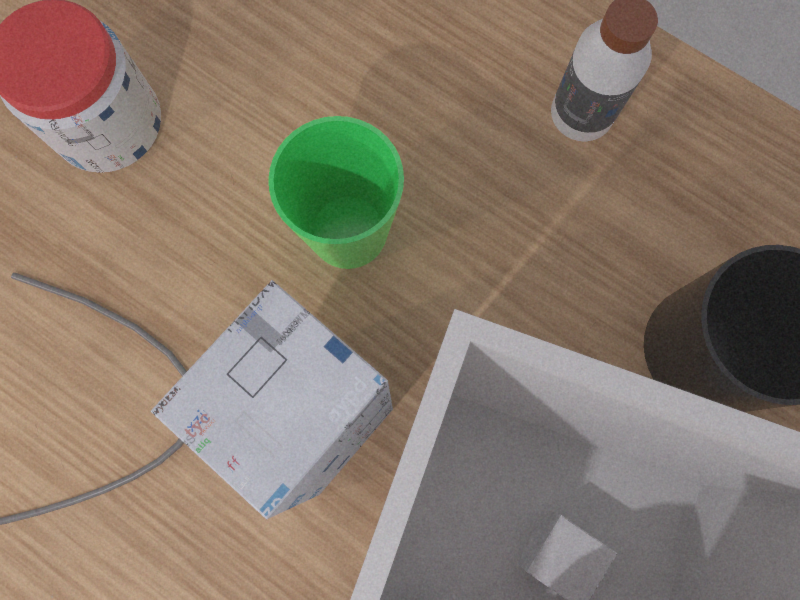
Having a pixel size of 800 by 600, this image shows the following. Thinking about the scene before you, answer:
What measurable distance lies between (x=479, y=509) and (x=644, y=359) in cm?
15.1

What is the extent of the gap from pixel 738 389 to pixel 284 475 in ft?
0.840

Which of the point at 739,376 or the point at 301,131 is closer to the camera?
the point at 301,131

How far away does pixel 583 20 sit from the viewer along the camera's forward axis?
563 millimetres

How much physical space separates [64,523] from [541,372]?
1.160 ft

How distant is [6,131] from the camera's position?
545mm

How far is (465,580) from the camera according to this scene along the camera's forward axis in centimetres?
47.8

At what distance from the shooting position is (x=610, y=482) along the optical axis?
491 mm

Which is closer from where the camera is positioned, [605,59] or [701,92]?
[605,59]

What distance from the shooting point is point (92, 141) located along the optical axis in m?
0.486

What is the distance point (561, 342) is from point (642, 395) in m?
0.227

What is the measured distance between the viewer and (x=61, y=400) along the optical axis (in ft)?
1.658

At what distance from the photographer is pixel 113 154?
511 millimetres

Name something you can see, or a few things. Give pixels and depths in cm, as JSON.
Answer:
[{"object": "box", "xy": [276, 404], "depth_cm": 30.8}, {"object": "block", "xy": [566, 558], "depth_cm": 44.4}]

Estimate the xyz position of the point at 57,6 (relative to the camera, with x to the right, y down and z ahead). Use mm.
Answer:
(-209, -179, 457)

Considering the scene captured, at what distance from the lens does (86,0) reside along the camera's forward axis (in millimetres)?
567

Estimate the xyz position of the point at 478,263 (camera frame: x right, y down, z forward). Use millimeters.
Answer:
(55, -26, 524)

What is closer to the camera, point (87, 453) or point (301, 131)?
point (301, 131)
